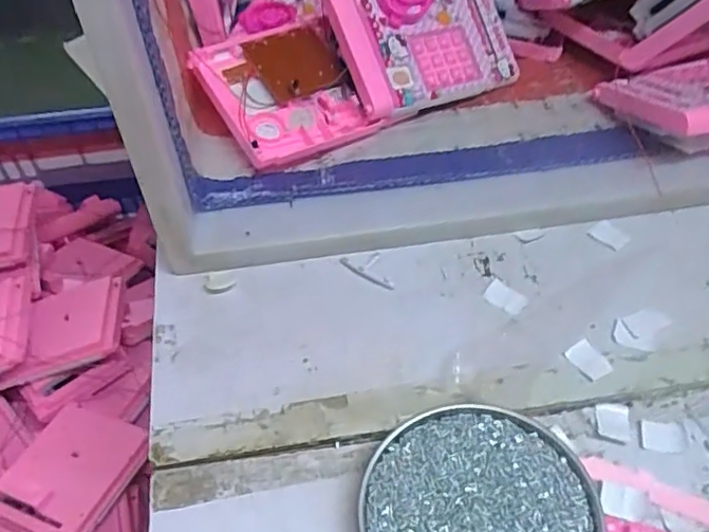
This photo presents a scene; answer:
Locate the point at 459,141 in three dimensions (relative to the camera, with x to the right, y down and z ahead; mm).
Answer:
(92, -109, 580)

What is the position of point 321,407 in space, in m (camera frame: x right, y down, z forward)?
(-0.022, 0.096, 0.431)

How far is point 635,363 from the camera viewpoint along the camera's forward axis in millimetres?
445

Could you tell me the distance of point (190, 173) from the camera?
20.34 inches

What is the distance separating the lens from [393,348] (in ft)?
1.500

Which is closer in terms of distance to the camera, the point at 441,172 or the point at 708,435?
the point at 708,435

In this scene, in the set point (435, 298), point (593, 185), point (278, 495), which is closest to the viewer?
point (278, 495)

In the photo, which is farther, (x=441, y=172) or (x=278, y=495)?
(x=441, y=172)

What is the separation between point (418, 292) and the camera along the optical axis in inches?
19.35

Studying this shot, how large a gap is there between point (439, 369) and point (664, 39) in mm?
334

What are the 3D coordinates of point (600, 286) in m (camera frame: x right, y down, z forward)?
(0.184, 0.016, 0.487)

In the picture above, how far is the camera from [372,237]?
515 millimetres

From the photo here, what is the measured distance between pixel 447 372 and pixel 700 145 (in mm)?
277

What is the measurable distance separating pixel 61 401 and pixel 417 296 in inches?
21.54

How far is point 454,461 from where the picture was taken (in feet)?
1.283

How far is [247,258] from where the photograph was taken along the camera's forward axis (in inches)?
20.06

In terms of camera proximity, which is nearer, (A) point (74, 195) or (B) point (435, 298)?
(B) point (435, 298)

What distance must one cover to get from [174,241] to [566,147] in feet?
1.106

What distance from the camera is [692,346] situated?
45.2 centimetres

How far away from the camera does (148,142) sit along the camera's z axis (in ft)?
1.368

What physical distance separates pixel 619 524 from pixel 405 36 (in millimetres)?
419

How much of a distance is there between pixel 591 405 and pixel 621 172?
0.211m

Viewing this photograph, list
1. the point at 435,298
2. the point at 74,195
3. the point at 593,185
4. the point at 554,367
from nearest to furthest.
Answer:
the point at 554,367
the point at 435,298
the point at 593,185
the point at 74,195
